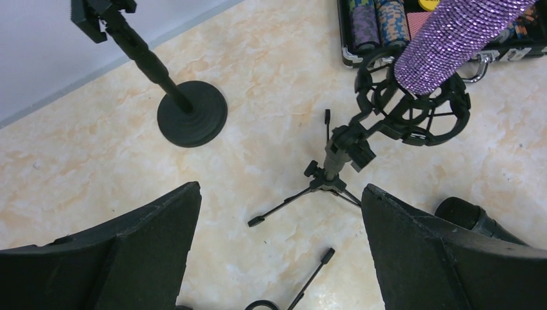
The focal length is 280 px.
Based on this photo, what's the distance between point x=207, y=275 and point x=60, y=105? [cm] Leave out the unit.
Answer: 38.5
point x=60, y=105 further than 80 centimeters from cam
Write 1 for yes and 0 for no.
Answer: 0
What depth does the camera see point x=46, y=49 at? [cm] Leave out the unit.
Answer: 43.1
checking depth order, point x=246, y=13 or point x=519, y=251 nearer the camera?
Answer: point x=519, y=251
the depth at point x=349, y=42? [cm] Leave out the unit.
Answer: 41.8
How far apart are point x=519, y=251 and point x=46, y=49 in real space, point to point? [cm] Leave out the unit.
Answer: 58.8
